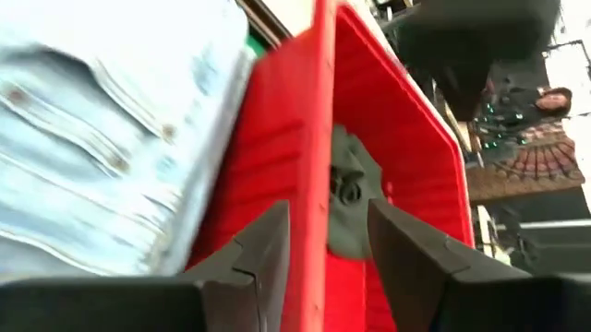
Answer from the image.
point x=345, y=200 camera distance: 42 cm
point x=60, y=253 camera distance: 17 cm
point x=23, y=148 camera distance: 17 cm
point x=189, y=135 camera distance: 24 cm
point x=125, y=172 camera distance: 20 cm
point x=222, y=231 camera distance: 28 cm
